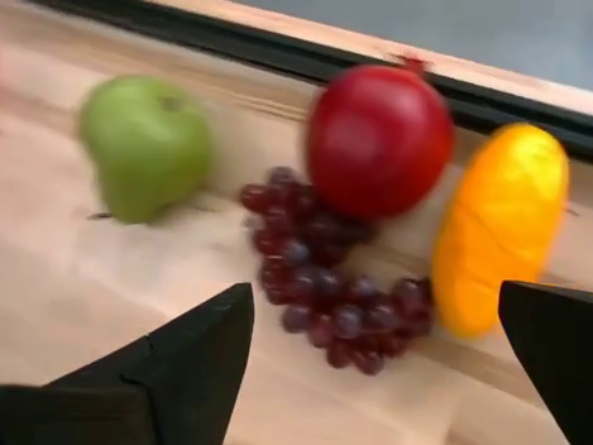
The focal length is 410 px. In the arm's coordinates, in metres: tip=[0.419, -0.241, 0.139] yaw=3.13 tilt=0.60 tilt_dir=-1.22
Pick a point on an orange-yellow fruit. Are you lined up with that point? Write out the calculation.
Orange-yellow fruit: at (500, 225)
Where the gripper would land if lowered vertically: (408, 303)
Offset right in the image ≈ 0.044 m
Offset up in the image ≈ 0.035 m
Image right, in the arm's axes = (cos(yaw), sin(yaw)) = (cos(3.13), sin(3.13)) = (-1.000, 0.012)
Image up, in the arm's axes = (-sin(yaw), cos(yaw)) = (-0.012, -1.000)
Move = offset right × image right + offset up × image up = 0.044 × (-1.000, 0.012) + 0.035 × (-0.012, -1.000) = (-0.044, -0.034) m
Target = tip + move = (0.419, -0.241) + (-0.044, -0.034) = (0.375, -0.275) m
Distance to move = √((-0.044)² + (-0.034)²) = 0.056 m
Lined up (within 0.02 m)? 0.056 ≥ 0.02, so no
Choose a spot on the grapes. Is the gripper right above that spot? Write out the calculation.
Grapes: at (326, 272)
Where the gripper would land if lowered vertically: (408, 303)
Offset right in the image ≈ -0.042 m
Offset up in the image ≈ 0.017 m
Image right, in the arm's axes = (cos(yaw), sin(yaw)) = (cos(3.13), sin(3.13)) = (-1.000, 0.012)
Image up, in the arm's axes = (-sin(yaw), cos(yaw)) = (-0.012, -1.000)
Move = offset right × image right + offset up × image up = -0.042 × (-1.000, 0.012) + 0.017 × (-0.012, -1.000) = (0.042, -0.018) m
Target = tip + move = (0.419, -0.241) + (0.042, -0.018) = (0.461, -0.259) m
Distance to move = √(0.042² + (-0.018)²) = 0.046 m
Lined up (within 0.02 m)? 0.046 ≥ 0.02, so no
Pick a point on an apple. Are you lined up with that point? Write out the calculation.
Apple: at (379, 139)
Where the gripper would land if lowered vertically: (408, 303)
Offset right in the image ≈ -0.009 m
Offset up in the image ≈ 0.075 m
Image right, in the arm's axes = (cos(yaw), sin(yaw)) = (cos(3.13), sin(3.13)) = (-1.000, 0.012)
Image up, in the arm's axes = (-sin(yaw), cos(yaw)) = (-0.012, -1.000)
Move = offset right × image right + offset up × image up = -0.009 × (-1.000, 0.012) + 0.075 × (-0.012, -1.000) = (0.008, -0.075) m
Target = tip + move = (0.419, -0.241) + (0.008, -0.075) = (0.427, -0.316) m
Distance to move = √(0.008² + (-0.075)²) = 0.075 m
Lined up (within 0.02 m)? 0.075 ≥ 0.02, so no
